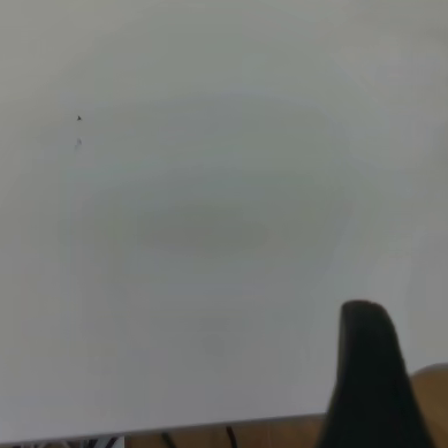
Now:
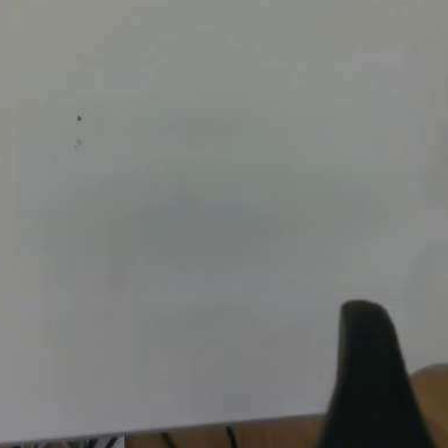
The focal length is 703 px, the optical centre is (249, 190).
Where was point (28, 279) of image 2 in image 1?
[29, 280]
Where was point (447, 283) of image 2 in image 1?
[447, 284]
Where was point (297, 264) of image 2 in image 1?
[297, 265]
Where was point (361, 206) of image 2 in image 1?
[360, 207]
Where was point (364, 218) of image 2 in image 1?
[364, 219]
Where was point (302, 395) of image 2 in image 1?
[302, 396]
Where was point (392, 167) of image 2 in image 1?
[391, 168]
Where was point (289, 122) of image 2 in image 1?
[289, 124]
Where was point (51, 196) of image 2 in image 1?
[52, 197]
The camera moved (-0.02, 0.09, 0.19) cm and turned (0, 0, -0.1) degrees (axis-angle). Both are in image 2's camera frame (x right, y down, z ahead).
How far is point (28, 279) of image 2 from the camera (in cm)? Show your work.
Match in image 1: (29, 280)
Lens distortion: small
With the camera's turn undone = (29, 280) rotated by (0, 0, 0.1) degrees = (29, 280)
Shift in x = 29 - 28 = 1 px, too small to triangulate
Estimated depth ≈ 48.7 cm
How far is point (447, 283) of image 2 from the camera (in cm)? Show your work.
Match in image 1: (447, 284)
Lens distortion: small
With the camera's turn undone = (447, 284) rotated by (0, 0, 0.1) degrees = (447, 284)
Shift in y = 284 - 283 = 1 px, too small to triangulate
Estimated depth ≈ 48.9 cm
